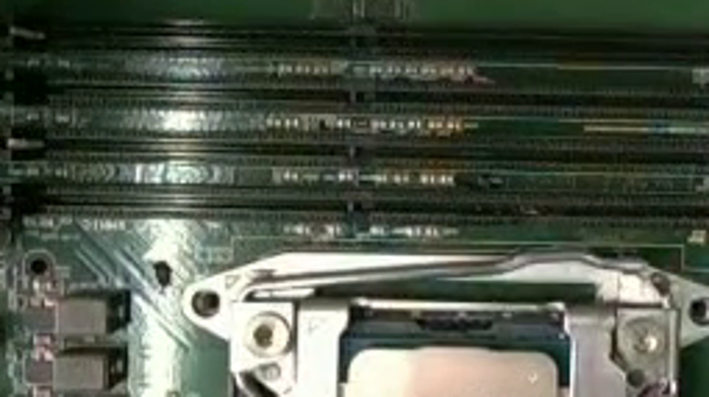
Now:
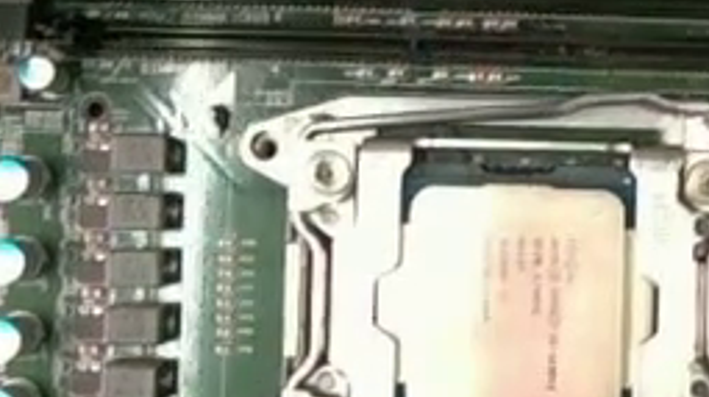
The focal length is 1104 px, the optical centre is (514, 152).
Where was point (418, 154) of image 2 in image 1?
[356, 313]
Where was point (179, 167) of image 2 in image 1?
[122, 323]
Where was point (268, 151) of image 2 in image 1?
[210, 306]
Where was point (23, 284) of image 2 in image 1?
out of view
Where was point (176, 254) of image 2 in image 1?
out of view
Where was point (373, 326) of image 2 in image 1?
out of view
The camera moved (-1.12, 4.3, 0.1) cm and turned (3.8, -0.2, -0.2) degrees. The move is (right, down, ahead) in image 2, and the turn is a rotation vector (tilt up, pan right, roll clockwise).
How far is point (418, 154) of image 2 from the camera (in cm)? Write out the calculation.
In image 1: (356, 313)
Lens distortion: small
With the camera's turn undone = (356, 313) rotated by (-3.8, 0.2, 0.2) degrees = (357, 388)
Disparity in y = 388 - 154 = 234 px
Pixels from centre = 388 - 152 = 236 px
Depth = (focal length × move down - pixels from centre × move ahead) / disparity = (1104 × 4.3 - 236 × 0.1) / 234 = (4747.2 - 23.6) / 234 = 4723.6 / 234 = 20.2 cm
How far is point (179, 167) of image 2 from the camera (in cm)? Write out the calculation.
In image 1: (122, 323)
Lens distortion: small
With the camera's turn undone = (122, 323) rotated by (-3.8, 0.2, 0.2) degrees = (121, 397)
Disparity in y = 397 - 167 = 230 px
Pixels from centre = 397 - 152 = 245 px
Depth = (focal length × move down - pixels from centre × move ahead) / disparity = (1104 × 4.3 - 245 × 0.1) / 230 = (4747.2 - 24.5) / 230 = 4722.7 / 230 = 20.5 cm
